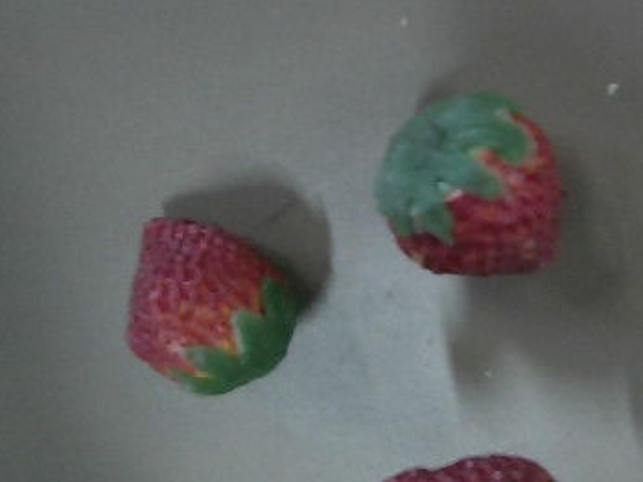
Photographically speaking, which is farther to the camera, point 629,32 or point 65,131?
point 65,131

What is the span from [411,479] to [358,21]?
84 millimetres

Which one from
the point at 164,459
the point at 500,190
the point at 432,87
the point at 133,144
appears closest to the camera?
the point at 500,190

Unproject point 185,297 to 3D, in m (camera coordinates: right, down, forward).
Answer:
(-0.025, 0.010, 0.162)

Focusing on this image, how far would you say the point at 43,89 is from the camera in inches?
7.35

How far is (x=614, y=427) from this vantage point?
0.169 metres

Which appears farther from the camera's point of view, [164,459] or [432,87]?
[164,459]

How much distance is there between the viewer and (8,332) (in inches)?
8.27

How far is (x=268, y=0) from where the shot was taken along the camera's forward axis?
0.542ft

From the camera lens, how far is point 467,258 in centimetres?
14.1

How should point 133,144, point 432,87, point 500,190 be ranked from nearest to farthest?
1. point 500,190
2. point 432,87
3. point 133,144

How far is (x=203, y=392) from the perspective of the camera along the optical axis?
0.170 metres

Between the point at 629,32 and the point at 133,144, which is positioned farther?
the point at 133,144

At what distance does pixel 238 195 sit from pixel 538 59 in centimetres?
6.7

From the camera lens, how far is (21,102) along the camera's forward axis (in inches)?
7.45

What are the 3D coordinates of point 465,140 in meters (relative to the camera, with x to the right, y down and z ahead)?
(0.023, -0.016, 0.137)

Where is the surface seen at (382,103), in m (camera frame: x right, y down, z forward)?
(0.012, -0.026, 0.164)

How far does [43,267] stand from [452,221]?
4.15 inches

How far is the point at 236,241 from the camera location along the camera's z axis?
171mm

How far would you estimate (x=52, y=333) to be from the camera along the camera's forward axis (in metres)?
0.206

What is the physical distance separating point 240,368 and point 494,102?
6.9 centimetres

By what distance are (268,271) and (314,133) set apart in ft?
0.094
